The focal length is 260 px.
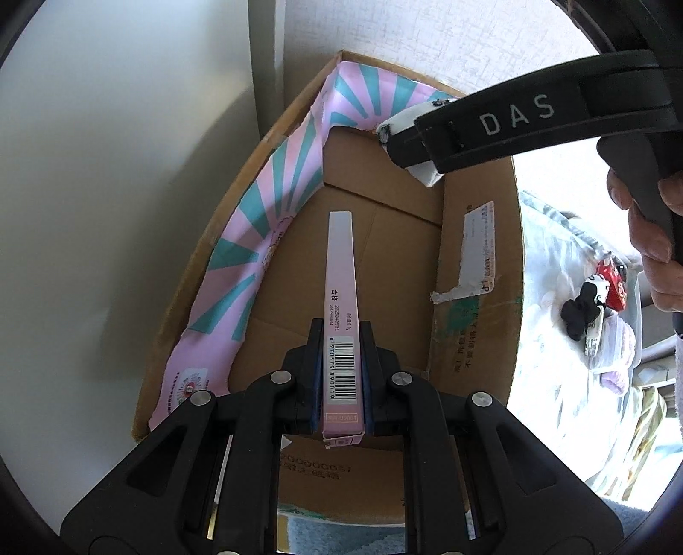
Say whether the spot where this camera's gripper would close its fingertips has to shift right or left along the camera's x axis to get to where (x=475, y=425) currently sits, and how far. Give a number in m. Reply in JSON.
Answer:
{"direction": "right", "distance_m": 0.037}

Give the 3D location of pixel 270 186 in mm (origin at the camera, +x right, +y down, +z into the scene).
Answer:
(-46, -62, 163)

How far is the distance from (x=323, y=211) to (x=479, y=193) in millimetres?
150

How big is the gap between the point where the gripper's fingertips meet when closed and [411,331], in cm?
11.2

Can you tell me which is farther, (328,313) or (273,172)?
(273,172)

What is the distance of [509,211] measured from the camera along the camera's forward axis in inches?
6.05

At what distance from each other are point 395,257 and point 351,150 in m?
0.136

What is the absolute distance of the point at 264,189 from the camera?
0.516 ft

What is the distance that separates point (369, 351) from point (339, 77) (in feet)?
0.824

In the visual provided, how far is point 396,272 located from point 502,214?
0.359 feet

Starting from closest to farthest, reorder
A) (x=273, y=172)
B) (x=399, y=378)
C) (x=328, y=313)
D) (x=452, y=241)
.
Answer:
1. (x=399, y=378)
2. (x=328, y=313)
3. (x=273, y=172)
4. (x=452, y=241)

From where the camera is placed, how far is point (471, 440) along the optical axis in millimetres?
57

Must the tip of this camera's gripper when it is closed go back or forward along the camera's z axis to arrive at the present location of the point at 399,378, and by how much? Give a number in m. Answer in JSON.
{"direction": "back", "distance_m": 0.053}

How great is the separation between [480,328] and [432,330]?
0.069 meters

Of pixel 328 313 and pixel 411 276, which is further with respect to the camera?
pixel 411 276

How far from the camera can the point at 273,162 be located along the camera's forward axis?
15.1cm

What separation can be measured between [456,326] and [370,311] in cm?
7.5

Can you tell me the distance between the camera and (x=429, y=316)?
0.743ft

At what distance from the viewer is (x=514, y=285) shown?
5.31 inches

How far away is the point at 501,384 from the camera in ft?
0.388

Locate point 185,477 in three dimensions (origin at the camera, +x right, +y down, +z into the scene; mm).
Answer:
(-35, 46, 39)

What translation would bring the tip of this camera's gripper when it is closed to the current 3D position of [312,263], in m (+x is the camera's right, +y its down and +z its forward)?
(-0.024, -0.050, 0.107)

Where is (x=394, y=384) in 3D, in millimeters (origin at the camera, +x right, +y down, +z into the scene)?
(17, 32, 75)

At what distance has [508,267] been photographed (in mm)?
145

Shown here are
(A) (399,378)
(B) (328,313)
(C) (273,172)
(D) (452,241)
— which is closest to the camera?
(A) (399,378)

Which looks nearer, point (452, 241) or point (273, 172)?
point (273, 172)

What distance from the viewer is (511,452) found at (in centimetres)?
4.7
